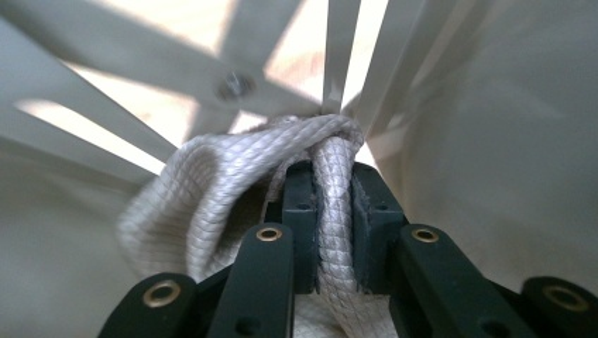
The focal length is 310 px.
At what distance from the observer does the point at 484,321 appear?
4.8 centimetres

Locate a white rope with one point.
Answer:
(332, 211)

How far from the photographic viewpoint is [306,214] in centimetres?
7.9

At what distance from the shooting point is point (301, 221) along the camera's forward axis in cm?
7.9

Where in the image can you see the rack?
[161, 78]

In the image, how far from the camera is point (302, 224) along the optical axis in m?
0.079
